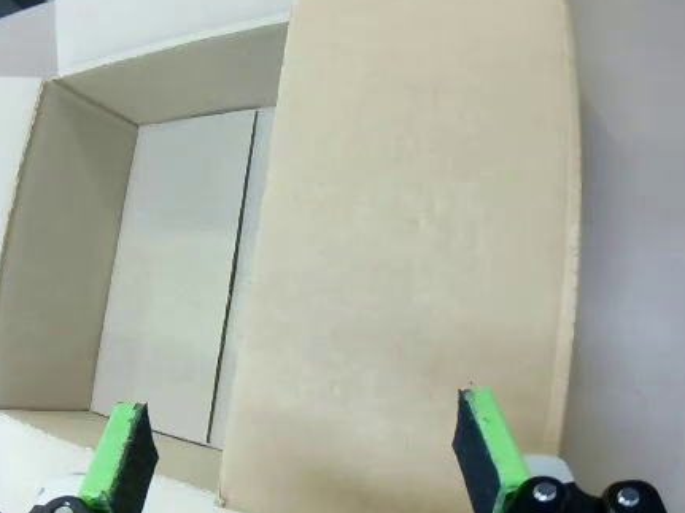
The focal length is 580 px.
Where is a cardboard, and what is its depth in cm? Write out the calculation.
Pixel: (415, 266)
Edges: (260, 225), (575, 274)
Span in pixels = sqrt((575 - 260)^2 + (274 - 225)^2) = 319 px
Real span: about 12.1 cm
Distance from the camera = focal length * real span / span in pixels = 580 * 12.1 / 319 = 22.0 cm
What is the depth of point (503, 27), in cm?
21.3
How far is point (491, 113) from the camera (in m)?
0.21
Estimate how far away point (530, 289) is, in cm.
19.5
